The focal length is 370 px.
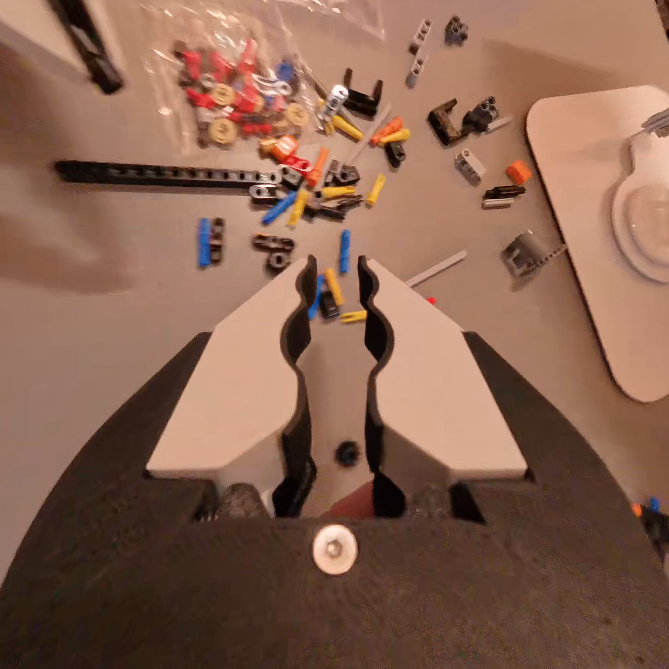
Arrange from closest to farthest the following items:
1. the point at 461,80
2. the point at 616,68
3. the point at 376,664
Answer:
1. the point at 376,664
2. the point at 461,80
3. the point at 616,68

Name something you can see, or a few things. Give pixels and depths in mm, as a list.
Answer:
- long black beam [157,176]: 176 mm

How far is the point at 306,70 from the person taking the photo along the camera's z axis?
0.657 ft

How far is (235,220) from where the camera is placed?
7.55 inches

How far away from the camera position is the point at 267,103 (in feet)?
0.628

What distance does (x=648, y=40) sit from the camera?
11.40 inches

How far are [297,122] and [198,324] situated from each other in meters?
0.123

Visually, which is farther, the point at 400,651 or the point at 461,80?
the point at 461,80

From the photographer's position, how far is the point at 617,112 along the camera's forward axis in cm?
26.8

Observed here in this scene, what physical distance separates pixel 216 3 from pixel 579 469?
27.2 centimetres

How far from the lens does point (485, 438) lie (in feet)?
0.232

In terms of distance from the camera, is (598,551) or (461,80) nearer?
(598,551)

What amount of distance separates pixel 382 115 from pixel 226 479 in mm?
224

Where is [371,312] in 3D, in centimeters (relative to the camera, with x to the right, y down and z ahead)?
(1.1, -0.7, 10.4)

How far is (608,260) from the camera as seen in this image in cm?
25.4

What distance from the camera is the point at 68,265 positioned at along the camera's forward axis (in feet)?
0.560

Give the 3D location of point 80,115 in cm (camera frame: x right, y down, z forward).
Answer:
(-12.7, -11.1, 17.4)
